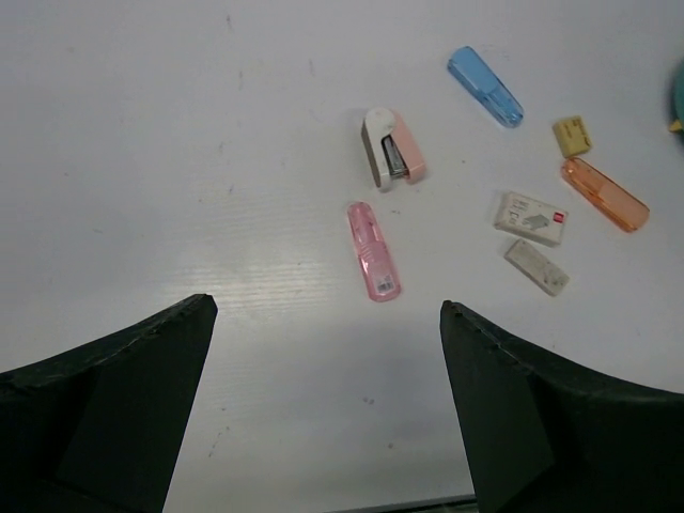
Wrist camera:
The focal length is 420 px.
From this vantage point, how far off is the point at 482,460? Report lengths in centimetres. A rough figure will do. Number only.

10

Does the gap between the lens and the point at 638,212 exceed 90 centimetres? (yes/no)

No

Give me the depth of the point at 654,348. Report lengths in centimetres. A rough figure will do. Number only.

36

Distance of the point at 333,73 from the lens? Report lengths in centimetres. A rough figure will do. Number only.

38

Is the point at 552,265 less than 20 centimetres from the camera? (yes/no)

No

